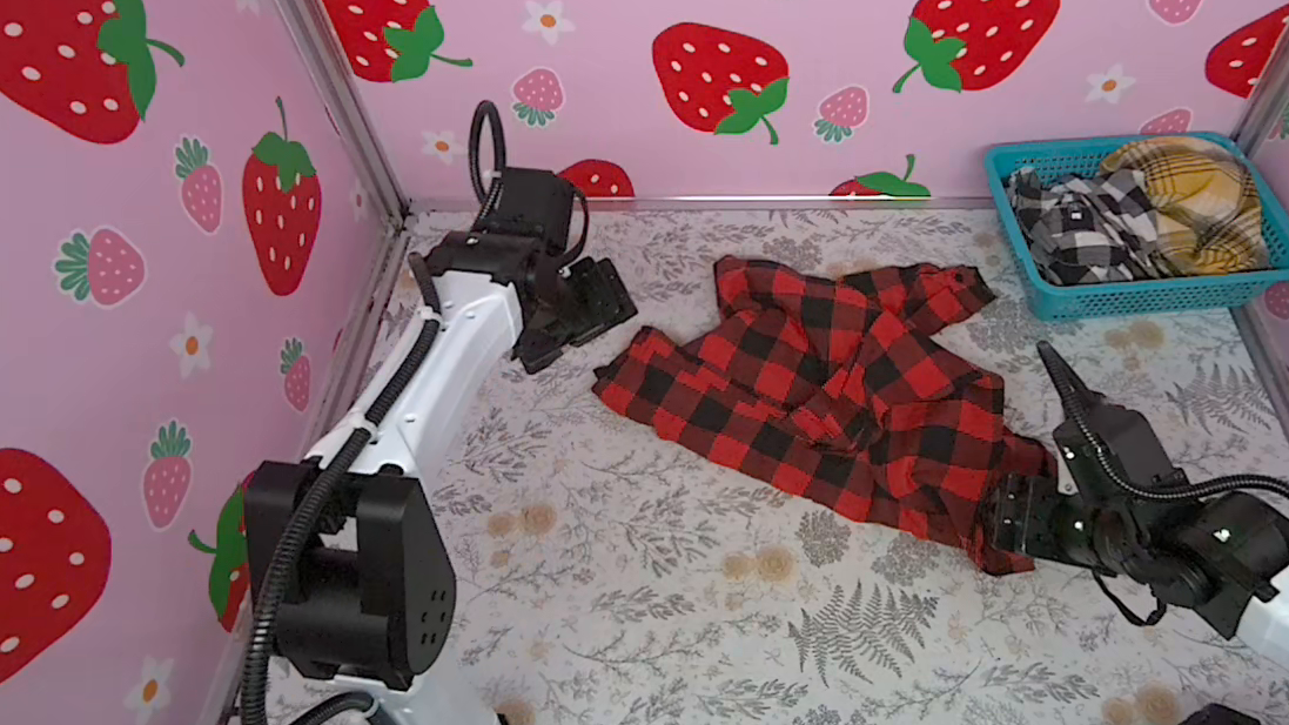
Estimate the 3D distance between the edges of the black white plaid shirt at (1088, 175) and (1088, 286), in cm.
18.3
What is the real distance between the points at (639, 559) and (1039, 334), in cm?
56.7
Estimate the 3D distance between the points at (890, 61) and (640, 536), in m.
0.65
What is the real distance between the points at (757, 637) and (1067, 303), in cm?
54.4
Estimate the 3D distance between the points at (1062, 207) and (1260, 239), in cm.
24.5
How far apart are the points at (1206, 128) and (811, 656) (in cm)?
87.4
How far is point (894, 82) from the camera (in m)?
1.13
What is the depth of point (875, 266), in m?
1.17
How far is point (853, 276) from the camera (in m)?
1.16
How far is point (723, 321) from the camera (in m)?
1.08
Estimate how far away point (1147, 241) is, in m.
1.09
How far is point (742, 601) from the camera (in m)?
0.88
